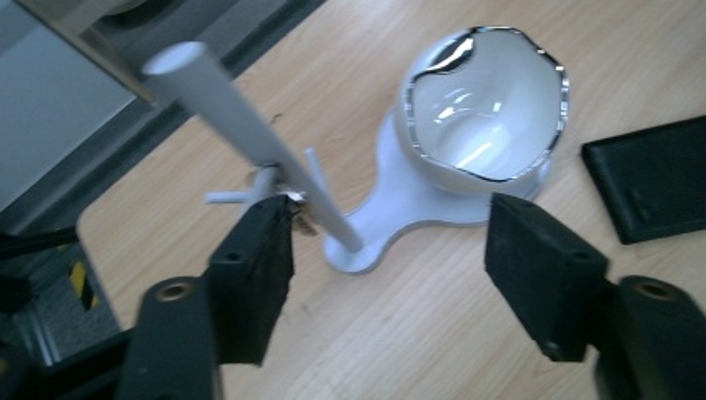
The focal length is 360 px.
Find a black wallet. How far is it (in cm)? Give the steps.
Pixel: (645, 164)
Edges: (642, 130), (665, 235)
Span in the image = √((665 − 642)² + (235 − 130)²) = 107 px
True span ≈ 9.4 cm
Depth = focal length × true span / span in the image = 360 × 9.4 / 107 = 31.6 cm
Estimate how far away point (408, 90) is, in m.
0.28
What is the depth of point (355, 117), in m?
0.41
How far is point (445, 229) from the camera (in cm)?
33.9
